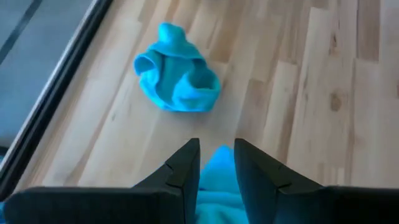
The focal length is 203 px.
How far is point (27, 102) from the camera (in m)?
1.327
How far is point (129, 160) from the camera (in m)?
0.329
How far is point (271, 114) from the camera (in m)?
0.345
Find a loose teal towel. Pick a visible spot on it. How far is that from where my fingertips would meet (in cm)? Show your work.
Where the fingertips would meet: pixel (219, 149), depth ≈ 11.0 cm
Loose teal towel: pixel (177, 77), depth ≈ 31.4 cm
Forward = object depth - fingertip depth = 31.4 - 11.0 = 20.4 cm
Right of the fingertips ≈ -4.6 cm
Down from the fingertips ≈ -7.6 cm
Total distance = √(forward² + right² + down²) = √(20.4² + (-4.6)² + (-7.6)²) = 22.3 cm
